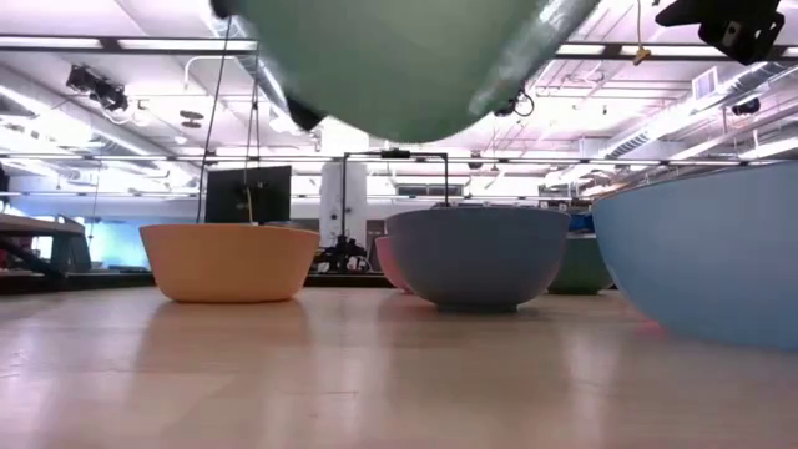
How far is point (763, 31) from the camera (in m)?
0.308
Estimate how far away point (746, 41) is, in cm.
33.9
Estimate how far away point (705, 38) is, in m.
0.355
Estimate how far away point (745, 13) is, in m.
0.287
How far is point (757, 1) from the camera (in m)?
0.281
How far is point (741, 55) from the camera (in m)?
0.337
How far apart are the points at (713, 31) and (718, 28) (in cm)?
0.6
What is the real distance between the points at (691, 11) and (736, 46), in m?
0.095
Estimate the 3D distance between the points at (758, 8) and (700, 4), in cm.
3.9
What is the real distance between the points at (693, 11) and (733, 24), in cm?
7.9
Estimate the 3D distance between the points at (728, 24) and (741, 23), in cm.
3.1
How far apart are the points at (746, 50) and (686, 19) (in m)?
0.096
